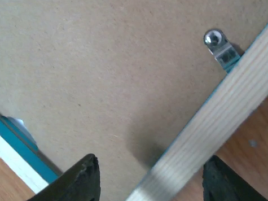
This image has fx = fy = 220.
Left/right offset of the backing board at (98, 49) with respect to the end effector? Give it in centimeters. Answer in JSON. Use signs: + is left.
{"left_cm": 2.9}

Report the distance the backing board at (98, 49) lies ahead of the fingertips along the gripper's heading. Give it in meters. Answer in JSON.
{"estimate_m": 0.044}

